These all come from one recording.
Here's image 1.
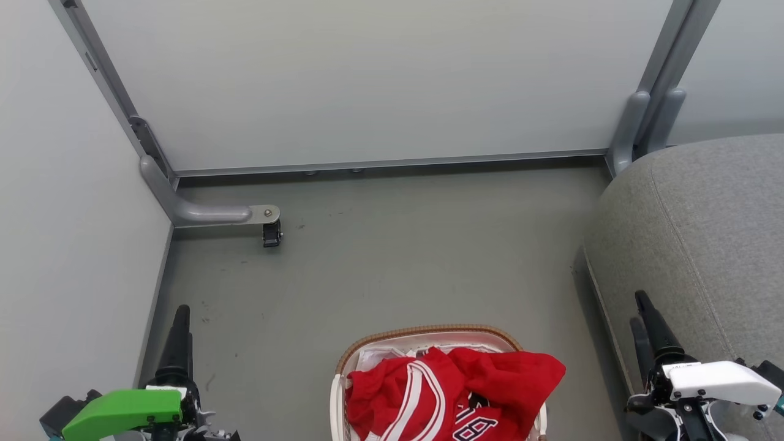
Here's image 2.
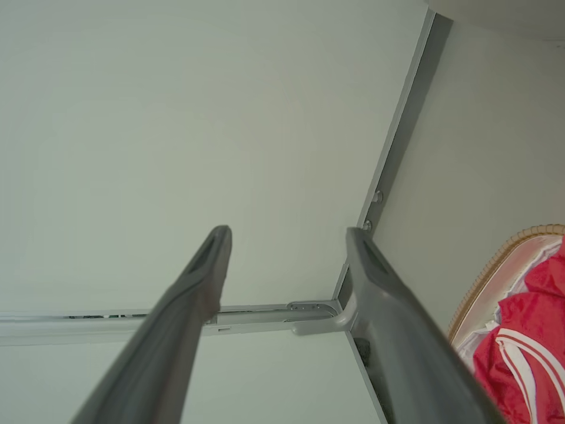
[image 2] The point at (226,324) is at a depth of 32.2 inches.
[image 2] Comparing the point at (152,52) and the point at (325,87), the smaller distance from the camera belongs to the point at (152,52).
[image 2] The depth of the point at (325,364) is 28.4 inches.
